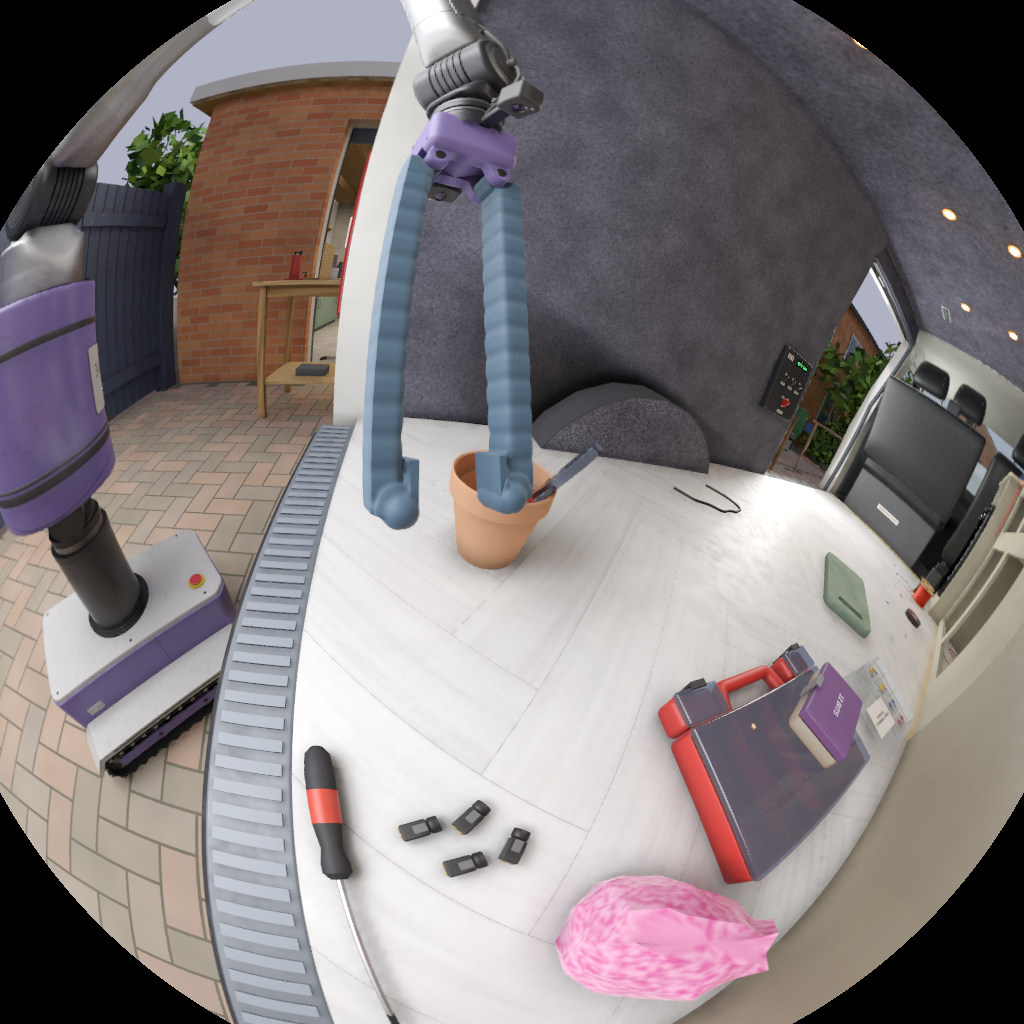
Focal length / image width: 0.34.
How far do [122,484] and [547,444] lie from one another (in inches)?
77.88

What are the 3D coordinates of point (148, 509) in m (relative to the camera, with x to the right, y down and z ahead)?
(-1.528, -0.011, 0.912)

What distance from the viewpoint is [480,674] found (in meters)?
0.35

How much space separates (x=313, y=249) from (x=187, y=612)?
2657 millimetres

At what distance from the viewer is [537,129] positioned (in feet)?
1.50

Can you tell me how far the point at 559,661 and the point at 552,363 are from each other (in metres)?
0.77

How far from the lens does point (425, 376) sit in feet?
2.72

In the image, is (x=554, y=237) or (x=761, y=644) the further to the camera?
(x=554, y=237)

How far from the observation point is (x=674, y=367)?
0.98 m

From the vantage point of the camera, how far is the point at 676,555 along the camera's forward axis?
25.10 inches

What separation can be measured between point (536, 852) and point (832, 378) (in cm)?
983.1

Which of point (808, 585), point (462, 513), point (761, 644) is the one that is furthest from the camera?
point (808, 585)

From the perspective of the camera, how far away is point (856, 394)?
5.61 m

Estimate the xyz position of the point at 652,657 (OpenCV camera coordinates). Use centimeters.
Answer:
(18.8, 19.5, 41.9)

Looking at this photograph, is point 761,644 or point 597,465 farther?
point 597,465

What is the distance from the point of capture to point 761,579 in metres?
0.64

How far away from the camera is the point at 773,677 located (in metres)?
0.38

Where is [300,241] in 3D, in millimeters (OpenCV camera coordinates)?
(-1579, -2019, 1736)

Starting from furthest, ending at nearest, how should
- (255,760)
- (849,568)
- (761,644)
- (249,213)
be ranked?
(249,213), (849,568), (761,644), (255,760)

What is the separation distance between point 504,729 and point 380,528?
1.107 feet

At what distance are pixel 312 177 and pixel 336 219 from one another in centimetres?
532.4

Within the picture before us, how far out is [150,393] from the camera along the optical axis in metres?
1.73
